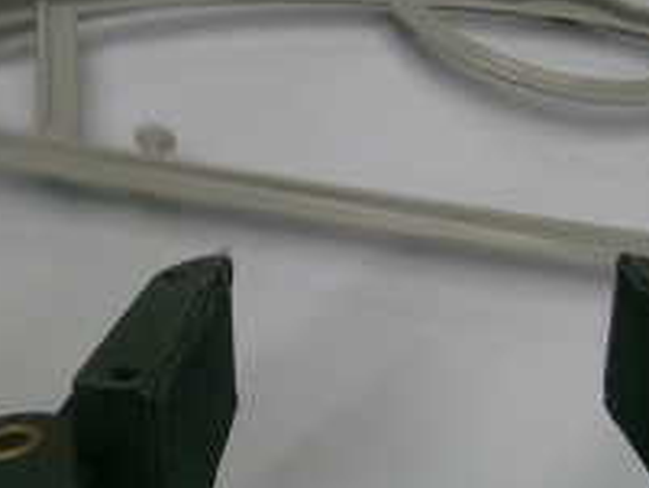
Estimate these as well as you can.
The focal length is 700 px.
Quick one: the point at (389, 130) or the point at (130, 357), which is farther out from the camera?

the point at (389, 130)

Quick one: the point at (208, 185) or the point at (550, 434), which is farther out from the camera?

the point at (208, 185)

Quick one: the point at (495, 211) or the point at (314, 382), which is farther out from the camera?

the point at (495, 211)

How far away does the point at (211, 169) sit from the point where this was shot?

18.5 cm

